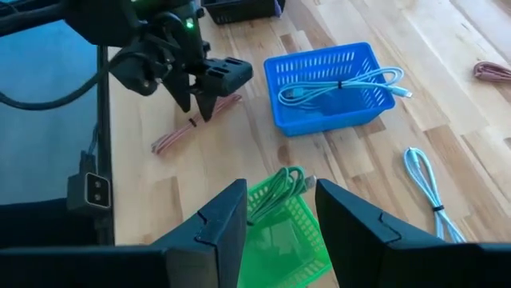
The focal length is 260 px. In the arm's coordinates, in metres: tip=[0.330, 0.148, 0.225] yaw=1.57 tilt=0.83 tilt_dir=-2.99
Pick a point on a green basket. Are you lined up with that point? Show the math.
Green basket: at (286, 260)
Going straight down, the gripper lands at: (299, 243)
Offset right in the image ≈ -0.017 m
Offset up in the image ≈ -0.019 m
Image right, in the arm's axes = (cos(yaw), sin(yaw)) = (cos(1.57), sin(1.57)) = (0.001, 1.000)
Image up, in the arm's axes = (-sin(yaw), cos(yaw)) = (-1.000, 0.001)
Move = offset right · image right + offset up · image up = -0.017 · (0.001, 1.000) + (-0.019) · (-1.000, 0.001) = (0.019, -0.017) m
Target = tip + move = (0.330, 0.148) + (0.019, -0.017) = (0.349, 0.131) m
Distance to move = √(0.019² + (-0.017)²) = 0.025 m
Lined up (within 0.02 m)? 0.025 ≥ 0.02, so no
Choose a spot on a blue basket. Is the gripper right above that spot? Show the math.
Blue basket: at (348, 114)
Going straight down, the gripper lands at: (299, 243)
Offset right in the image ≈ 0.071 m
Offset up in the image ≈ 0.148 m
Image right, in the arm's axes = (cos(yaw), sin(yaw)) = (cos(1.57), sin(1.57)) = (0.001, 1.000)
Image up, in the arm's axes = (-sin(yaw), cos(yaw)) = (-1.000, 0.001)
Move = offset right · image right + offset up · image up = 0.071 · (0.001, 1.000) + 0.148 · (-1.000, 0.001) = (-0.148, 0.071) m
Target = tip + move = (0.330, 0.148) + (-0.148, 0.071) = (0.182, 0.219) m
Distance to move = √((-0.148)² + 0.071²) = 0.164 m
Lined up (within 0.02 m)? 0.164 ≥ 0.02, so no
